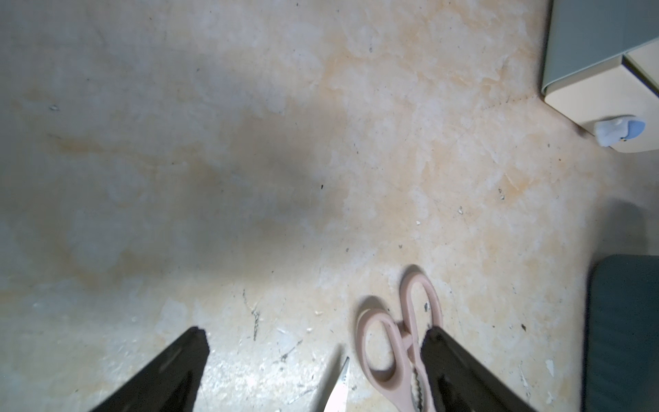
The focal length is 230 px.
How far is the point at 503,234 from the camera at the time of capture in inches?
8.32

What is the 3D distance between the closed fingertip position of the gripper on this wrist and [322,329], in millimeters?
61

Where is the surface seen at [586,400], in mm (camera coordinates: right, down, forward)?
(279, 192, 242)

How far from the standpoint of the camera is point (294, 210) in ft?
0.48

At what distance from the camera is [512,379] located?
0.691 feet

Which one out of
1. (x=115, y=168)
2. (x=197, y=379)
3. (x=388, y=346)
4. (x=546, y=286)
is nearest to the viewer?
(x=197, y=379)

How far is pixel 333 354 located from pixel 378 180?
0.12 meters

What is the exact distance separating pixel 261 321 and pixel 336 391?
0.228 ft

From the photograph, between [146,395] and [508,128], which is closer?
[146,395]

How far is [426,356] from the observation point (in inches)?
3.66

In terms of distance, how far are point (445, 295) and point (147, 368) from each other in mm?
194

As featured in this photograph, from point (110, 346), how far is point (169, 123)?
0.11 m

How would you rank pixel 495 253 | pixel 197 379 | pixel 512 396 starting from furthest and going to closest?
pixel 495 253 > pixel 197 379 > pixel 512 396

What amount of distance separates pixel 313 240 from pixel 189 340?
0.272ft

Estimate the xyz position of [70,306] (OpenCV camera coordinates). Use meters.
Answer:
(-0.119, 0.045, 0.109)

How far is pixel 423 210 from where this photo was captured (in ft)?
0.59

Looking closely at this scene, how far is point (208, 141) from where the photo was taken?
13.1 cm

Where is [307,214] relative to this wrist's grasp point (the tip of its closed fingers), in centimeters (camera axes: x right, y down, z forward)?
(-1.0, -4.5, 5.4)

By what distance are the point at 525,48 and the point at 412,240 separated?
22.1 centimetres

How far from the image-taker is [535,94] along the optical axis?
0.23m

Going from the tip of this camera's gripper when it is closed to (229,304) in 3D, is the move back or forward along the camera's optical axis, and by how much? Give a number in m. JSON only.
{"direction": "forward", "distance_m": 0.037}

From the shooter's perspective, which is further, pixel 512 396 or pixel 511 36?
pixel 511 36

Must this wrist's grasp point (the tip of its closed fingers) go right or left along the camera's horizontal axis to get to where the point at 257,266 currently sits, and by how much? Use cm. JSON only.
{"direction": "left", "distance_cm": 3.9}

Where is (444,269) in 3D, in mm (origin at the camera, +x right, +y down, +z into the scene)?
(100, 49, 187)

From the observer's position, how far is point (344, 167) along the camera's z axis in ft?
0.52

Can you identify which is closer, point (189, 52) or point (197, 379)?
point (197, 379)

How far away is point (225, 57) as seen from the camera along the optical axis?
0.14m
